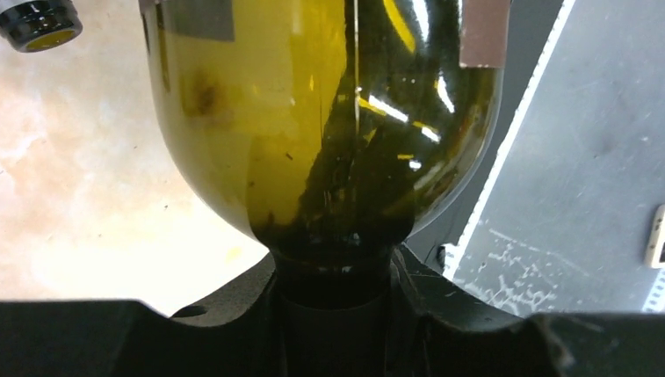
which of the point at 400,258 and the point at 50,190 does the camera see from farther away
the point at 50,190

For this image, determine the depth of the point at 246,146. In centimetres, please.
roughly 6.4 cm

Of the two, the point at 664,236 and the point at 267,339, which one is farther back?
the point at 664,236

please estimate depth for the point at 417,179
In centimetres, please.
roughly 7.5 cm

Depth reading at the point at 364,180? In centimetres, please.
roughly 7.1 cm

